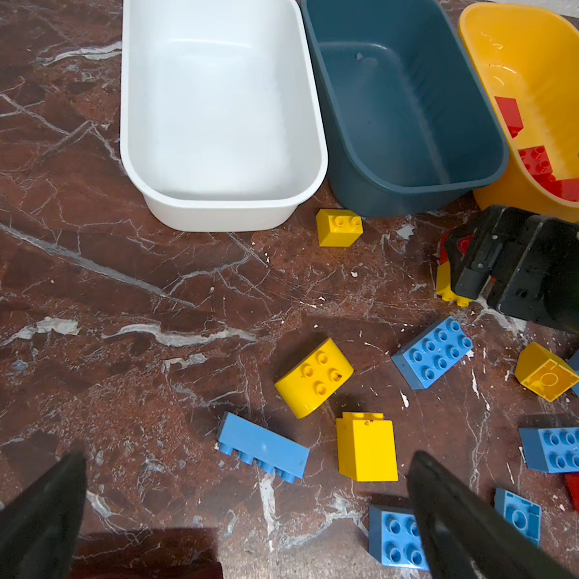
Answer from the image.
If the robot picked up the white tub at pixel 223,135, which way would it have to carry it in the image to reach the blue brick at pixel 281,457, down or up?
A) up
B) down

B

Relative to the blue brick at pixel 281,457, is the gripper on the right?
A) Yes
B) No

B

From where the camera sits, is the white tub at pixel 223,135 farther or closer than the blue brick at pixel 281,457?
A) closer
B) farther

B

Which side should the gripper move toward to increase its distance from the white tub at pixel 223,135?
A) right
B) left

A

